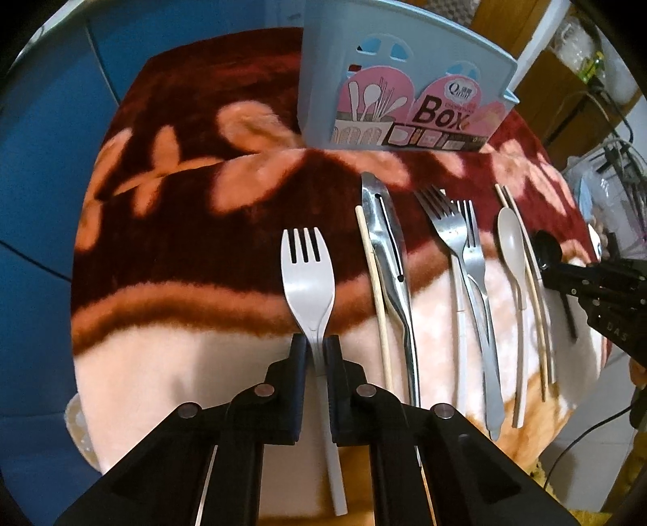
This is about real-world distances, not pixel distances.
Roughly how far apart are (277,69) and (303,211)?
190 millimetres

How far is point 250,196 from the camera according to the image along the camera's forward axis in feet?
0.468

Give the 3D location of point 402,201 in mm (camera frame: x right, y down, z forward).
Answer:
(56, -50, 153)

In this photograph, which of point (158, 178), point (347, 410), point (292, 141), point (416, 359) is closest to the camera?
point (347, 410)

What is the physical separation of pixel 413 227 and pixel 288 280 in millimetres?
85

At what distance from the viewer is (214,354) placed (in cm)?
11.7

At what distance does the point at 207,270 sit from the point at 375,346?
10.0 centimetres

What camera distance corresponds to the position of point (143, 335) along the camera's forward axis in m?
0.114

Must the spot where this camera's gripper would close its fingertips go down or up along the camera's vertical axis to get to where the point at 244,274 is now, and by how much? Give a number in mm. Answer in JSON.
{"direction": "up", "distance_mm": 36}

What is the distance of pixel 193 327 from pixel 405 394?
0.394ft

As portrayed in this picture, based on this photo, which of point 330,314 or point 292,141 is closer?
point 330,314

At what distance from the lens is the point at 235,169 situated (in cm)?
14.7

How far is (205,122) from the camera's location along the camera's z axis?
166mm

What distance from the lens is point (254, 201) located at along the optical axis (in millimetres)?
142

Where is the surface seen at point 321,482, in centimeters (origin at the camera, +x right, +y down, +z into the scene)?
(0.2, 11.1, 10.2)

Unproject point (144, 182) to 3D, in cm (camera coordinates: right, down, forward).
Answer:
(-12.6, -6.9, 14.0)

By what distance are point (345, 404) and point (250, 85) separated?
0.858 feet

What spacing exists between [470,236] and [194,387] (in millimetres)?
196

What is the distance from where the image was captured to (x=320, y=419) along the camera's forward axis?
0.371ft

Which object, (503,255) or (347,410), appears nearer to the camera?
(347,410)

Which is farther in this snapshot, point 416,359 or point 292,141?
point 292,141

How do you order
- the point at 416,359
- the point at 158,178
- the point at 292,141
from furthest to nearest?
the point at 292,141
the point at 158,178
the point at 416,359

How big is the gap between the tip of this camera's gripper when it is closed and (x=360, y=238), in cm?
6.3

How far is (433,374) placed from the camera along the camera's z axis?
0.124m

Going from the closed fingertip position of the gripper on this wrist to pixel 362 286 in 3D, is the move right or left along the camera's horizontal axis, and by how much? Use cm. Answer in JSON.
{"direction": "right", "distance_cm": 2.4}

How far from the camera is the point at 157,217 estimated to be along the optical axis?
13.3cm

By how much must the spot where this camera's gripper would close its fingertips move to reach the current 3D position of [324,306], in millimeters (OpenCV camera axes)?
(3, -20, -10)
